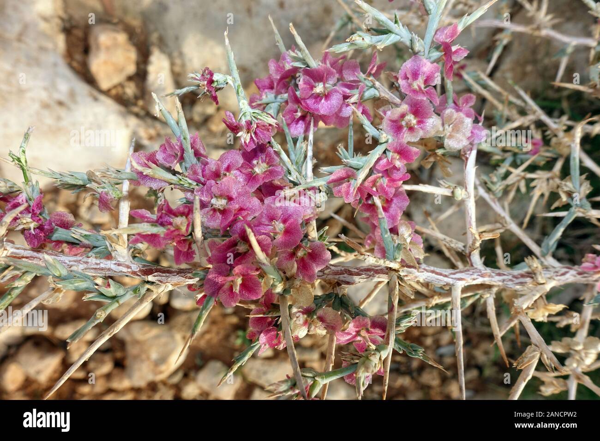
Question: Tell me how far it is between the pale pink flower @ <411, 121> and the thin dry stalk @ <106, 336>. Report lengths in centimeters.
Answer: around 5.5 cm

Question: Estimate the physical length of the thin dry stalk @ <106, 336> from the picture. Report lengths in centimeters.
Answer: around 2.2 cm

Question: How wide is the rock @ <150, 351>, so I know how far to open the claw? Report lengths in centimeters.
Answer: around 1.7 cm

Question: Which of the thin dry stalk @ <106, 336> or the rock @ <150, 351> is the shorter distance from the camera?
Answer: the thin dry stalk

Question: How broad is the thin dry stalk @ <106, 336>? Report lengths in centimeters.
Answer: around 0.1 cm

